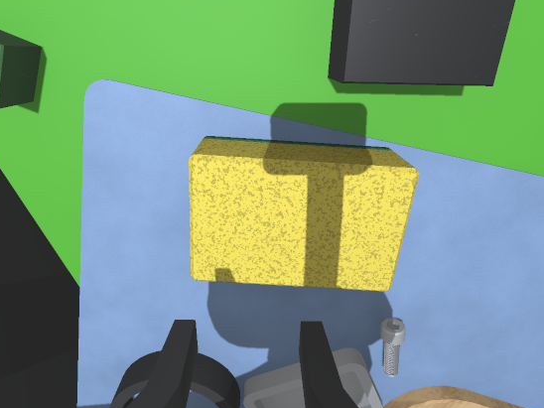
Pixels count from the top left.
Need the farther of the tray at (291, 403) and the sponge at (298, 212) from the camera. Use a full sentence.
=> Between the tray at (291, 403) and the sponge at (298, 212), the greater distance from the camera belongs to the tray.
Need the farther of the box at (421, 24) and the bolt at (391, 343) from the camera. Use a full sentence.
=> Between the box at (421, 24) and the bolt at (391, 343), the greater distance from the camera belongs to the bolt.
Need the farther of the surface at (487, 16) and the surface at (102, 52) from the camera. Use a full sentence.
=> Between the surface at (487, 16) and the surface at (102, 52), the greater distance from the camera belongs to the surface at (102, 52).
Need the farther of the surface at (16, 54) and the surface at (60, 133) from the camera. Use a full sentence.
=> Between the surface at (16, 54) and the surface at (60, 133), the greater distance from the camera belongs to the surface at (60, 133).
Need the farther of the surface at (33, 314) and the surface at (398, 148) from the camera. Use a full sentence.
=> Between the surface at (33, 314) and the surface at (398, 148), the greater distance from the camera belongs to the surface at (33, 314).
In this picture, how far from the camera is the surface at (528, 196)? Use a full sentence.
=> In this image, the depth of the surface at (528, 196) is roughly 0.208 meters.
